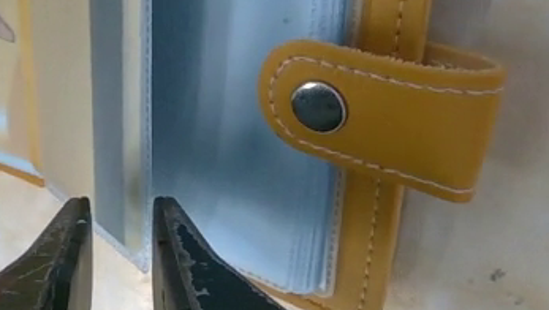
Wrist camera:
How much distance separates the camera from the surface at (16, 102)? Around 175 mm.
How much distance separates the camera from the surface at (434, 252)? Around 147 mm.
How much distance separates the camera from the surface at (269, 71)? Around 120 mm.
How much distance separates the camera from the surface at (230, 192)? Around 149 mm.
How much distance separates the camera from the surface at (16, 133)? Around 180 mm.
